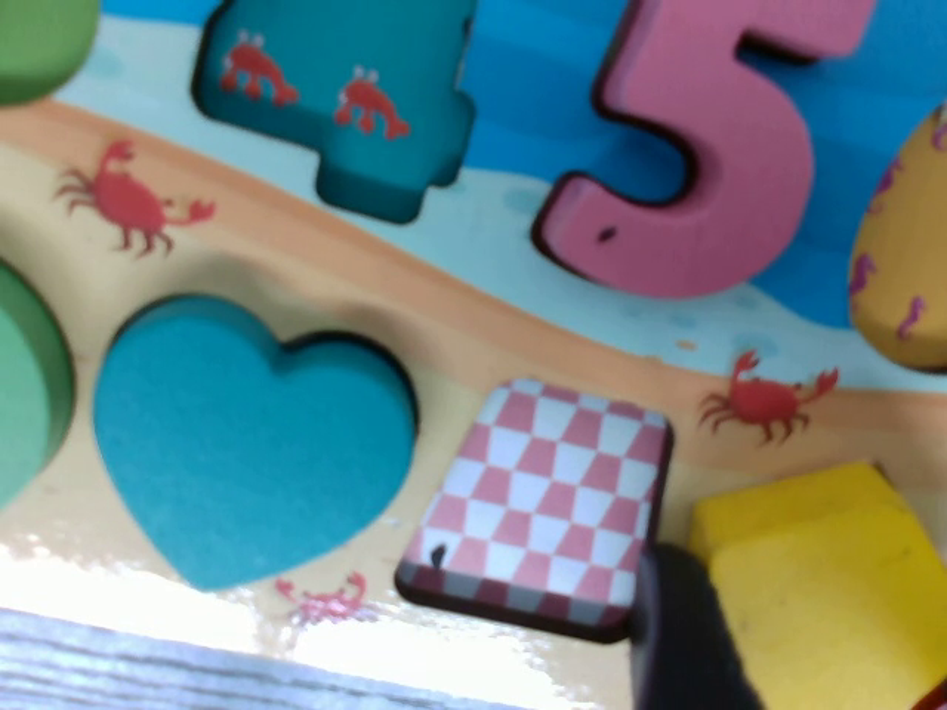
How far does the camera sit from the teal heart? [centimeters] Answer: About 9.5 centimetres
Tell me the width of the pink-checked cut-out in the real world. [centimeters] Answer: About 2.8 centimetres
